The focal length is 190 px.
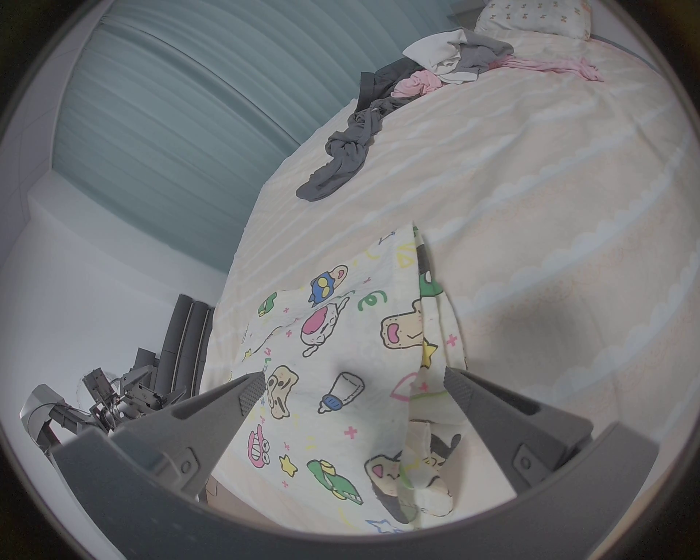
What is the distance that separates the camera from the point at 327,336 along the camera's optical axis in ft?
0.47

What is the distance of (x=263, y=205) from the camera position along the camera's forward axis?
79.6 cm

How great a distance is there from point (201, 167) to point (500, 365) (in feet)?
6.22

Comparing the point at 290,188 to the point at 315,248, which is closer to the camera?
the point at 315,248

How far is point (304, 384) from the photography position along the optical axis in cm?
13.5

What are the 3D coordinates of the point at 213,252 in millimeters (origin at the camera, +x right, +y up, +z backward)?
(-1488, 307, -1793)

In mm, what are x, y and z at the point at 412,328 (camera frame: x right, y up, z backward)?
(41, -31, -119)

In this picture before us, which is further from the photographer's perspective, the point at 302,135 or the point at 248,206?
the point at 248,206

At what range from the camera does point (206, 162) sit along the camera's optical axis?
1104mm

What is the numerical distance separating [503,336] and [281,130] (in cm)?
157.9

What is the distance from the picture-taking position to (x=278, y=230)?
1.545 ft

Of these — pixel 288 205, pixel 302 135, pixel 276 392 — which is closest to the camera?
pixel 276 392

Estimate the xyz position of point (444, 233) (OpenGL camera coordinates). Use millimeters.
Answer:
(90, 45, -164)

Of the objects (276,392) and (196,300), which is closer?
(276,392)

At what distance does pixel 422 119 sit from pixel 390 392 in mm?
427

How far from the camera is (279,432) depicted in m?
0.13

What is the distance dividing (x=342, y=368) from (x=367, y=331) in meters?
0.03

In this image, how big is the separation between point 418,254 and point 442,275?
3.1cm

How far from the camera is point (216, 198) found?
136.9 centimetres

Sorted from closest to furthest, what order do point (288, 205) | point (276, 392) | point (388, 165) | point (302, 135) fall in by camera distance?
1. point (276, 392)
2. point (388, 165)
3. point (288, 205)
4. point (302, 135)

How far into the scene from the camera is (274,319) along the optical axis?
0.24m

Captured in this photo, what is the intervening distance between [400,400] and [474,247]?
13.0cm

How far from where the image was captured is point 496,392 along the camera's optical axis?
54 millimetres
